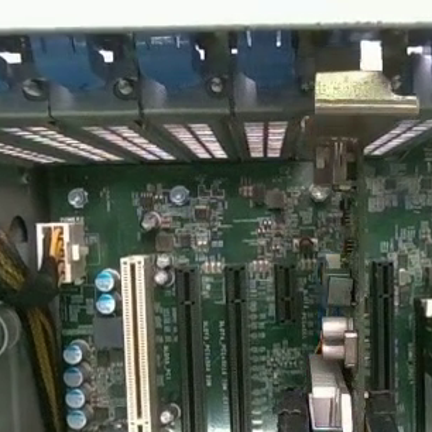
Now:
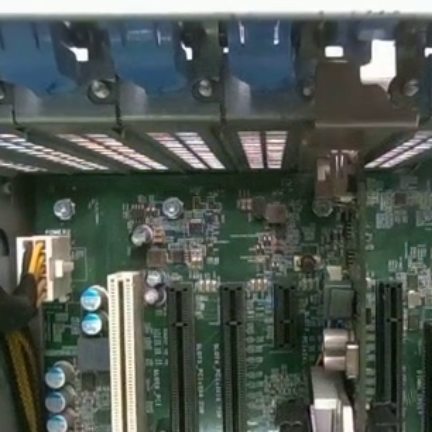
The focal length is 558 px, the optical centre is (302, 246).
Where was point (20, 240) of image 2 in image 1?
[39, 227]
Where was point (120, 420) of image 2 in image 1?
[134, 392]
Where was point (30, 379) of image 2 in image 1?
[50, 355]
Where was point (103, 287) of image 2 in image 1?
[116, 270]
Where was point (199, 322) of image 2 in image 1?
[206, 301]
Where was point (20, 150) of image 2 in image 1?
[45, 142]
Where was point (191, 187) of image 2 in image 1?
[196, 175]
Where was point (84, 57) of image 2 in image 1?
[110, 58]
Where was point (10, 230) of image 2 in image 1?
[28, 218]
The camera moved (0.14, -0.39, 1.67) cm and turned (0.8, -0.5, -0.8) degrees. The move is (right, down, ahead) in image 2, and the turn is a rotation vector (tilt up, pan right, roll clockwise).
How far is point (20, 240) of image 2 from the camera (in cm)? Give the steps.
Same point in image 1: (39, 227)
Lens distortion: small
With the camera's turn undone = (39, 227) rotated by (-0.8, 0.5, 0.8) degrees = (45, 231)
Parallax in x = 45 - 20 = 25 px
Pixels from centre = 45 - 302 = -257 px
Depth = (focal length · move right - pixels from centre · move ahead) / parallax = (558 · 0.14 - (-257) · 1.67) / 25 = (78.12 - (-429.19)) / 25 = 507.31 / 25 = 20.3 cm
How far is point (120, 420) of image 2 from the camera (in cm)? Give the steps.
Same point in image 1: (134, 392)
Lens distortion: small
With the camera's turn undone = (134, 392) rotated by (-0.8, 0.5, 0.8) degrees = (137, 398)
Parallax in y = 398 - 420 = -22 px
Pixels from centre = 398 - 246 = 152 px
Depth = (focal length · move down - pixels from centre · move ahead) / parallax = (558 · (-0.39) - 152 · 1.67) / (-22) = (-217.62 - 253.84) / (-22) = -471.46 / (-22) = 21.4 cm
